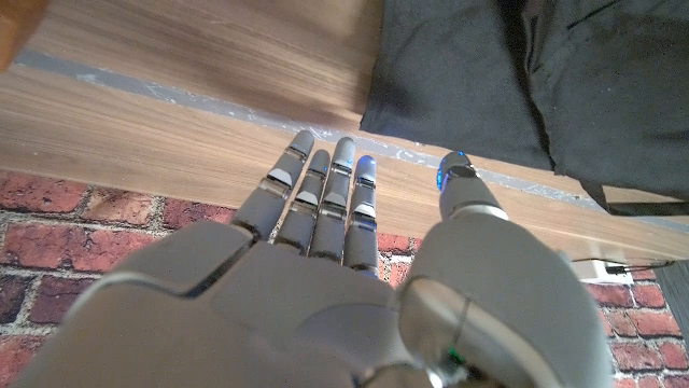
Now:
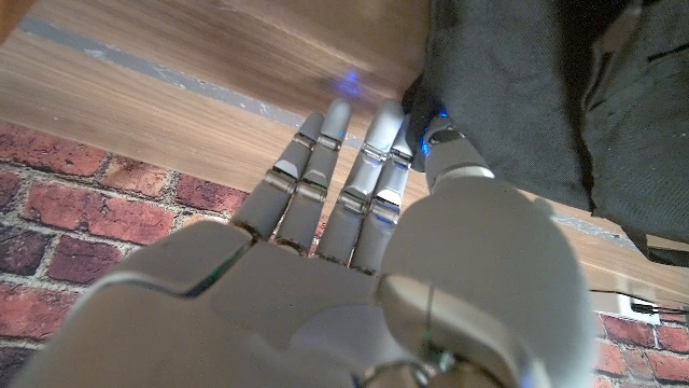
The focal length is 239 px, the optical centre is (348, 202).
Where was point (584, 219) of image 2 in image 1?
[547, 184]
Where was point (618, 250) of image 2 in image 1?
[582, 212]
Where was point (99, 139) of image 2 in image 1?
[81, 171]
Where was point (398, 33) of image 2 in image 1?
[367, 29]
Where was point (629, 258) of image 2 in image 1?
[593, 218]
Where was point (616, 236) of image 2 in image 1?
[577, 197]
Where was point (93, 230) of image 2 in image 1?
[77, 266]
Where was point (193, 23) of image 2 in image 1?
[186, 38]
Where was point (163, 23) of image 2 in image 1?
[157, 41]
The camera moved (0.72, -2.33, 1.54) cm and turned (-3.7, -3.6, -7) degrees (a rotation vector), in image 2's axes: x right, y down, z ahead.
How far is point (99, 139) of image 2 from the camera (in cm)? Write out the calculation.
In image 1: (81, 171)
Lens distortion: small
Without the rotation = (81, 171) rotated by (3.7, 3.6, 7) degrees = (115, 128)
Parallax in x = 115 - 99 = 16 px
Pixels from centre = 115 - 348 = -233 px
Depth = (focal length * move right - pixels from centre * move ahead) / parallax = (239 * 0.72 - (-233) * 1.54) / 16 = (172.08 - (-358.82)) / 16 = 530.9 / 16 = 33.2 cm
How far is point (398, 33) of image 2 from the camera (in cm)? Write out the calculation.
In image 1: (367, 29)
Lens distortion: small, but non-square pixels can throw off triangulation
Depth ≈ 11.6 cm
